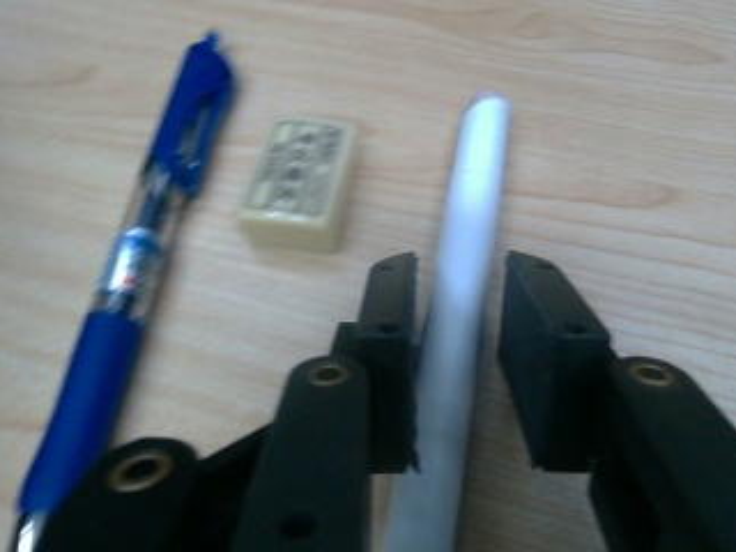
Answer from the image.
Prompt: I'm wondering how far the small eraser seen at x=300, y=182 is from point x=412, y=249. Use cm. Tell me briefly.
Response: 3.1 cm

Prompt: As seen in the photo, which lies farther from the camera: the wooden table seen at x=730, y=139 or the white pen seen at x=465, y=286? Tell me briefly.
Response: Farther: the wooden table

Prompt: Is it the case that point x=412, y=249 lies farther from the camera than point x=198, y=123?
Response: Nope.

